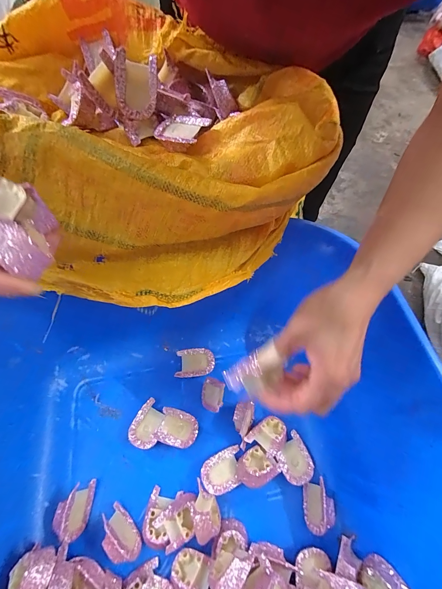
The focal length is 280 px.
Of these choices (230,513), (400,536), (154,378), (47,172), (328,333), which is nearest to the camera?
(328,333)

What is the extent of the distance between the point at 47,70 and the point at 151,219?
0.856 feet

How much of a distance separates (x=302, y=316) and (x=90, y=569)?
12.72 inches

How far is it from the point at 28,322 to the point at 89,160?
231mm

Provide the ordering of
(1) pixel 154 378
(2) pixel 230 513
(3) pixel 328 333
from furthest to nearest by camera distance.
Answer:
(1) pixel 154 378 → (2) pixel 230 513 → (3) pixel 328 333

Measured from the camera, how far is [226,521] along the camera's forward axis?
335mm

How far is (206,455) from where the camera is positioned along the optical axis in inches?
14.64

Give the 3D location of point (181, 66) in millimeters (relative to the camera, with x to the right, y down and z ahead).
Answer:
(-50, -286, 357)

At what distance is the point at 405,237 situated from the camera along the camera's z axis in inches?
8.68

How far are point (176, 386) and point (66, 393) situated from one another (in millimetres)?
152

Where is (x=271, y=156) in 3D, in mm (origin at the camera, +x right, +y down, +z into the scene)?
(48, -131, 269)

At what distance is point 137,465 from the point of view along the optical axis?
366mm

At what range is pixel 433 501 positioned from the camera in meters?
0.273

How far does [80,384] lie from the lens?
406mm

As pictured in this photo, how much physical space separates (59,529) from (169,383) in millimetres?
192

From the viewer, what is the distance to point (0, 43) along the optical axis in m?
0.329

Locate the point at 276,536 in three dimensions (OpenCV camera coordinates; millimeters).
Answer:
(64, 282, 331)

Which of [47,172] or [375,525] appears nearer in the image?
[47,172]

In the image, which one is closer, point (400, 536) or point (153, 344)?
point (400, 536)

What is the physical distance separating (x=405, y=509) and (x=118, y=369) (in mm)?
383

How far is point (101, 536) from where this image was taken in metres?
0.319

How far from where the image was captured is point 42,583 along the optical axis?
25.2 centimetres

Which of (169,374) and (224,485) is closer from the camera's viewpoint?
(224,485)
